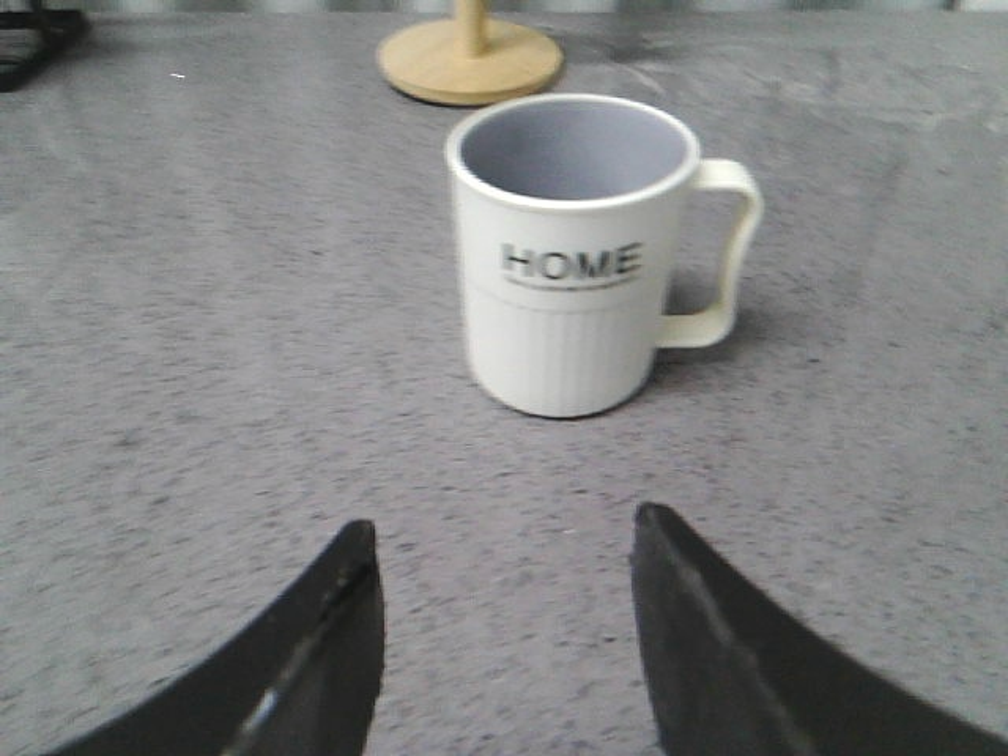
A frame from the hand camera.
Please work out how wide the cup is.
10.7 cm
